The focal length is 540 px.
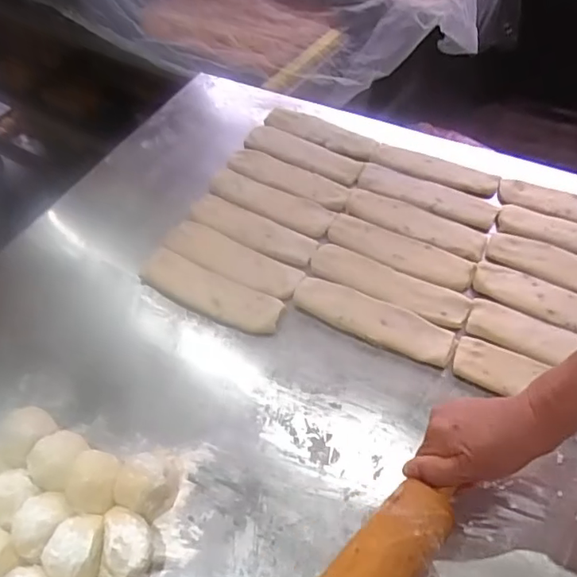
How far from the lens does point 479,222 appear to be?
712 mm

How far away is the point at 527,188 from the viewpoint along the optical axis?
2.409 feet

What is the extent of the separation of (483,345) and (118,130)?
4.097 feet

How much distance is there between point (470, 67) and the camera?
4.123 feet

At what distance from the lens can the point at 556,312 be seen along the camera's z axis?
0.617m

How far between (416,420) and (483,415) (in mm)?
117

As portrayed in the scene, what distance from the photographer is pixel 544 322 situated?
1.997 feet

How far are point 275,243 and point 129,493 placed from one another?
13.84 inches

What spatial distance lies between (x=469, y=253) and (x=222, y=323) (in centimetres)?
32.6

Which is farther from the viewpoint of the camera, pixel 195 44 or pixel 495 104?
pixel 495 104

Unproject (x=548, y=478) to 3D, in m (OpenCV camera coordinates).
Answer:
(0.250, 0.183, 0.515)

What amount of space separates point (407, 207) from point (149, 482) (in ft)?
1.544

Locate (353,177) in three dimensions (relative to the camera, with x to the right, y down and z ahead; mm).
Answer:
(93, -160, 771)

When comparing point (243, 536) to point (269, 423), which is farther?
point (269, 423)

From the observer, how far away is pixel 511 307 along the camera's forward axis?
628mm

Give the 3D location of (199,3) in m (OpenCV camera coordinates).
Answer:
(-0.185, -0.590, 1.109)

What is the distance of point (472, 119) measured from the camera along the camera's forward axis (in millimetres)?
1353

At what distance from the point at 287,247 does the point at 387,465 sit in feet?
0.994

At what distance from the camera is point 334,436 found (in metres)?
0.547

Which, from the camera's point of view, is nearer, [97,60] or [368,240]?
[368,240]

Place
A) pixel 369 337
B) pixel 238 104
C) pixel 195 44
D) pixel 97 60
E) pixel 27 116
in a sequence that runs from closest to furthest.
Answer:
pixel 369 337
pixel 238 104
pixel 195 44
pixel 97 60
pixel 27 116

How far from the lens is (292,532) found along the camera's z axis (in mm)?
497

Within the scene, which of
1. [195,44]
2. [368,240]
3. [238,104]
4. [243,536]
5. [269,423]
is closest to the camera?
[243,536]
